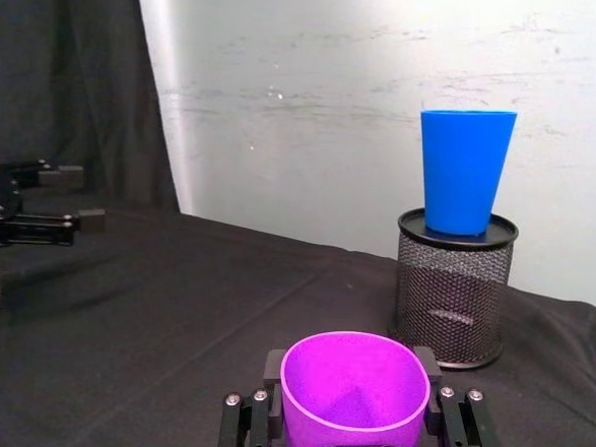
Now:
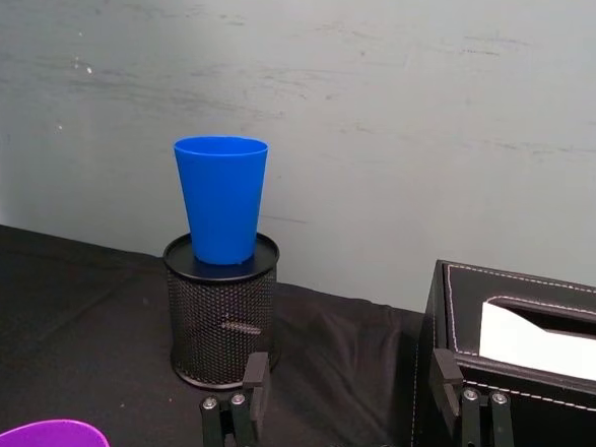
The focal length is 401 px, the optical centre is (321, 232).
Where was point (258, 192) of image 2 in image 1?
[502, 158]
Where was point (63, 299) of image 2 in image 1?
[278, 278]
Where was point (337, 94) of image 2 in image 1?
[525, 97]
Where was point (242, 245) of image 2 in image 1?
[479, 217]
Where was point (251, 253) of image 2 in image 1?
[484, 229]
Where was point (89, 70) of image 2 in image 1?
[280, 96]
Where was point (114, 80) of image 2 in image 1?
[300, 103]
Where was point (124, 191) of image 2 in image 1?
[300, 203]
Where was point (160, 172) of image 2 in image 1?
[335, 184]
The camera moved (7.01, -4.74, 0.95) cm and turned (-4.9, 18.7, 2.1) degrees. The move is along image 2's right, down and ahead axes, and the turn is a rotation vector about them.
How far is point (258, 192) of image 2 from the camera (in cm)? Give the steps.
Same point in image 1: (502, 158)
Lens distortion: small
Without the rotation = (502, 158) rotated by (4.9, -18.7, -2.1) degrees = (359, 126)
Disparity in x = 359 - 258 = 101 px
Pixels from centre = 359 - 321 = 38 px
Depth = (focal length * move right - pixels from centre * move ahead) / disparity = (401 * 7.01 - 38 * 0.95) / 101 = (2811.01 - 36.1) / 101 = 2774.91 / 101 = 27.5 cm
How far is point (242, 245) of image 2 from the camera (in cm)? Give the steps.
Same point in image 1: (479, 217)
Lens distortion: small
Without the rotation = (479, 217) rotated by (4.9, -18.7, -2.1) degrees = (340, 181)
Disparity in x = 340 - 242 = 98 px
Pixels from centre = 340 - 321 = 19 px
Depth = (focal length * move right - pixels from centre * move ahead) / disparity = (401 * 7.01 - 19 * 0.95) / 98 = (2811.01 - 18.05) / 98 = 2792.96 / 98 = 28.5 cm
